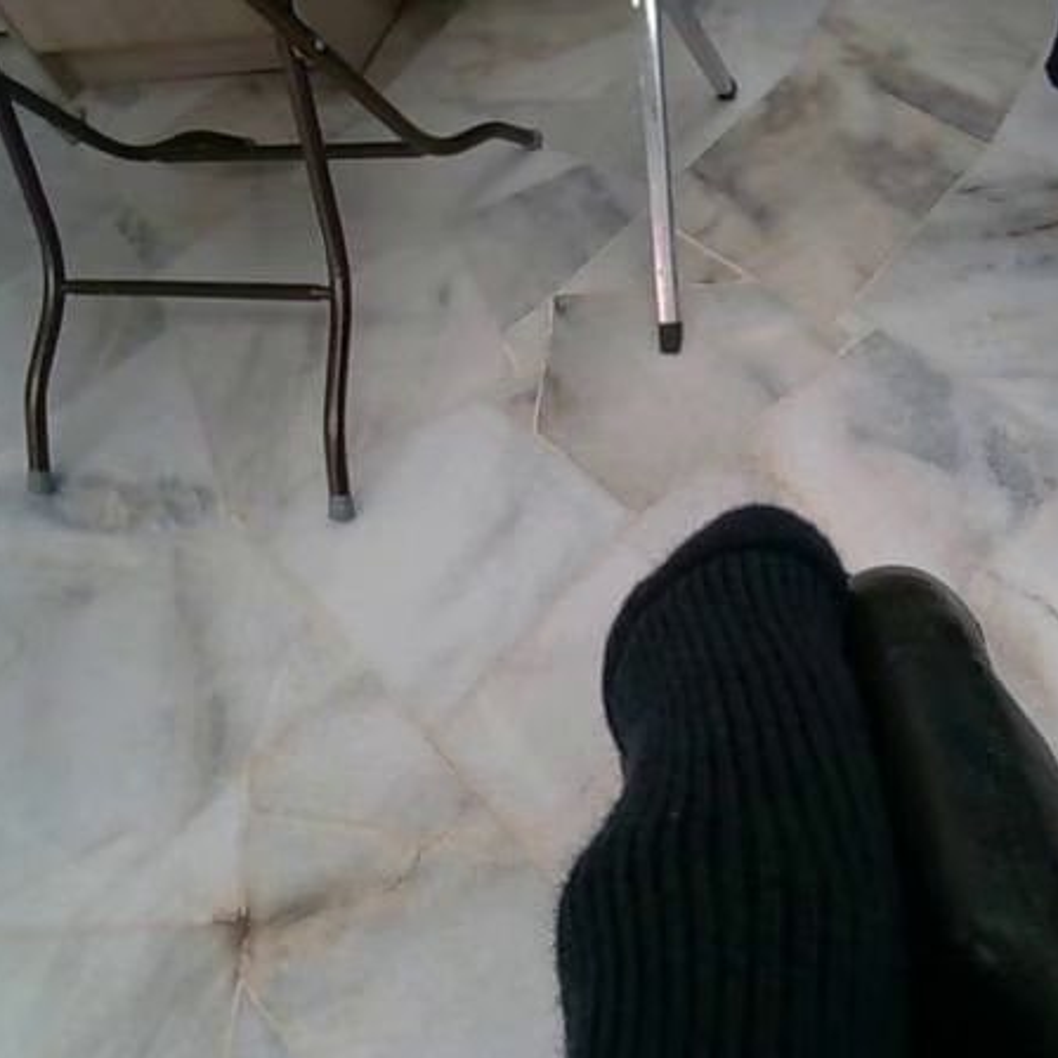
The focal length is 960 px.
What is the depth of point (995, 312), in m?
0.971
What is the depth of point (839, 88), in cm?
120.5
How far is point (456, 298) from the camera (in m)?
1.125
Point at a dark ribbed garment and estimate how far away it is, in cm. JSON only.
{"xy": [773, 789], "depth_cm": 6.2}
